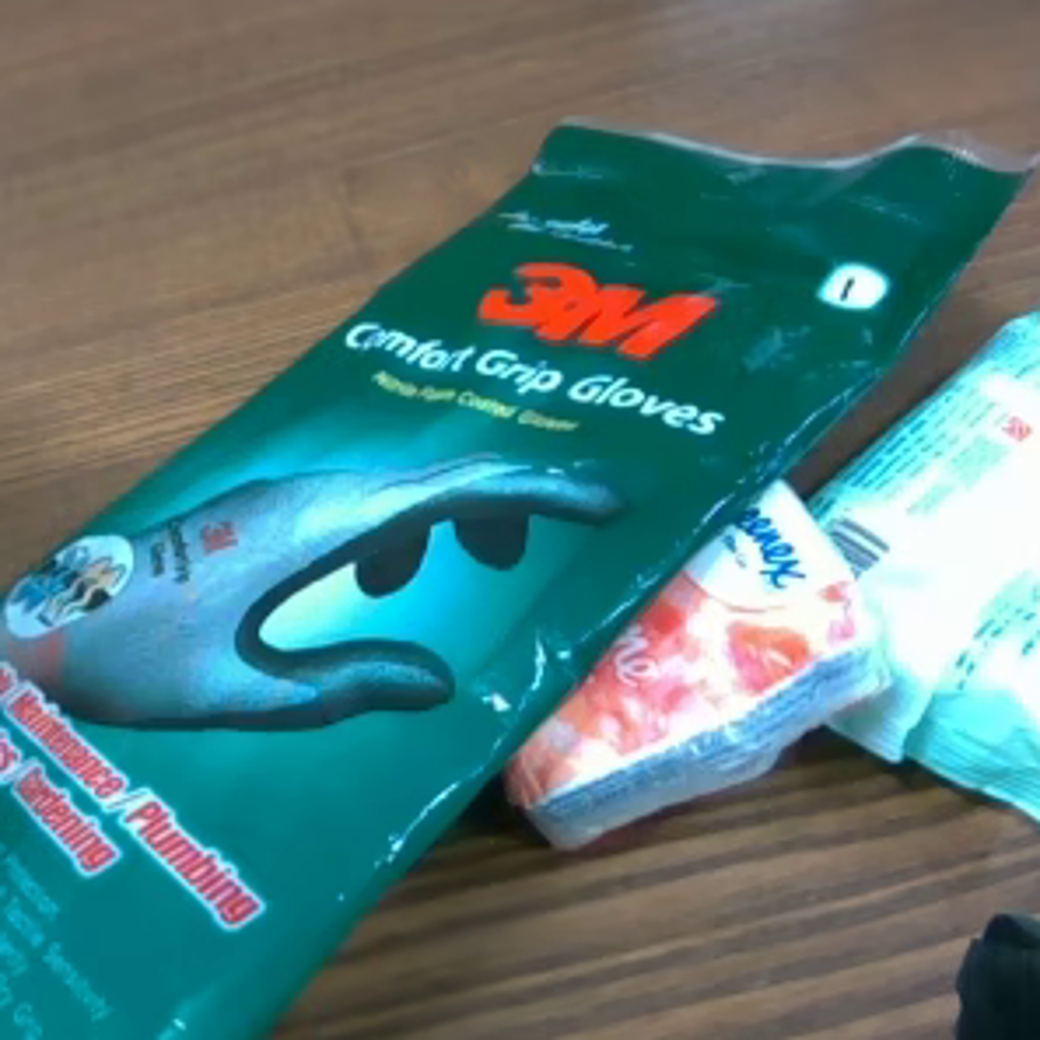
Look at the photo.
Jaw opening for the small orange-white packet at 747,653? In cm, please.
It measures about 3.8cm.
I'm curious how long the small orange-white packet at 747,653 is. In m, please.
It measures roughly 0.073m.
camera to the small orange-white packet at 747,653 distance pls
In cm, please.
It's about 20.1cm away.
